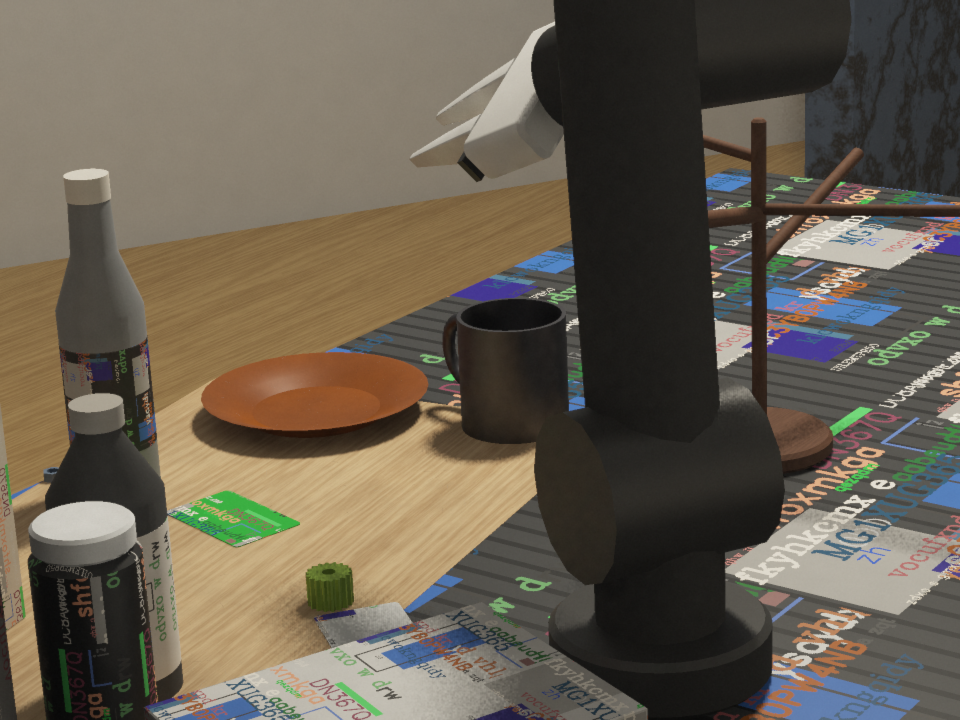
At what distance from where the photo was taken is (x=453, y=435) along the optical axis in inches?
65.63

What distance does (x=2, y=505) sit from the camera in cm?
136.9

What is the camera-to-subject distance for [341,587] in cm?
139.2

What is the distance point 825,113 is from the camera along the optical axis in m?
4.149

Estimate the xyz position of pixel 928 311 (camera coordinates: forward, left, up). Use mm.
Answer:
(1891, -374, 40)

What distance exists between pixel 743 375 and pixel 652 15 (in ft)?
2.092

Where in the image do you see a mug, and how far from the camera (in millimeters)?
[508,367], 1626 millimeters

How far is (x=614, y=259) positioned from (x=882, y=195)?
1.094 m

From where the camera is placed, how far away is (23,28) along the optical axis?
14.681ft

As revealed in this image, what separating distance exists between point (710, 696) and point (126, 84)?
3537mm

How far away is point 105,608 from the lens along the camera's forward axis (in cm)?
118.3

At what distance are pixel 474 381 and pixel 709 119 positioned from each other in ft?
11.903

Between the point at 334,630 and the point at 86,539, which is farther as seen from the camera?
the point at 334,630

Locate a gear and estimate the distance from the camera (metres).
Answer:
[329,587], 1.388 metres

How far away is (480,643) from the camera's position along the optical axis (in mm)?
1210

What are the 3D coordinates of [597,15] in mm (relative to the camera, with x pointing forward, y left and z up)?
(1166, -60, 177)

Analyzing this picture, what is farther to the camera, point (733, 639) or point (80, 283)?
point (80, 283)

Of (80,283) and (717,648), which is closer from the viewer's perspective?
(717,648)

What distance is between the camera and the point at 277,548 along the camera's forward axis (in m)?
1.487
